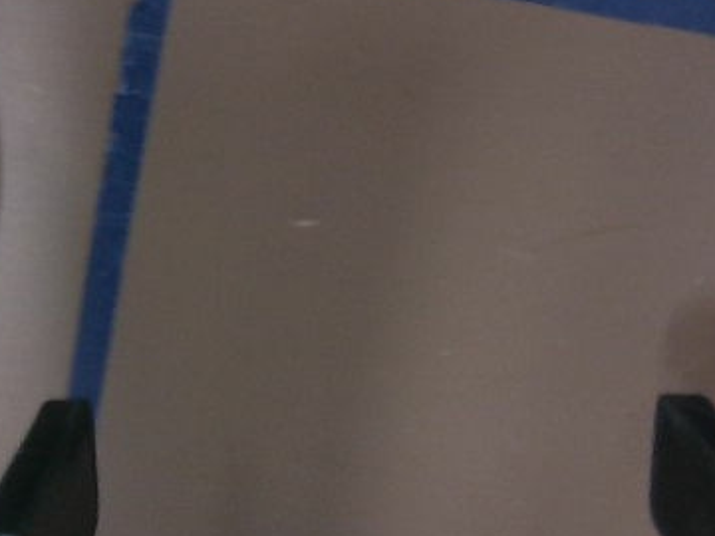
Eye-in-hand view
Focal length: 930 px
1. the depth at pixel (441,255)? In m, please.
approx. 0.255m
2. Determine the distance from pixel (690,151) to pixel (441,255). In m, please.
approx. 0.070m
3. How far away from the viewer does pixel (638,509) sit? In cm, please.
approx. 30.4cm
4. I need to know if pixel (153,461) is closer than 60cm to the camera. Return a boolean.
true
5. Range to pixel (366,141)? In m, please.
approx. 0.238m
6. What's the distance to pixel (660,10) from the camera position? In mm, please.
approx. 227mm
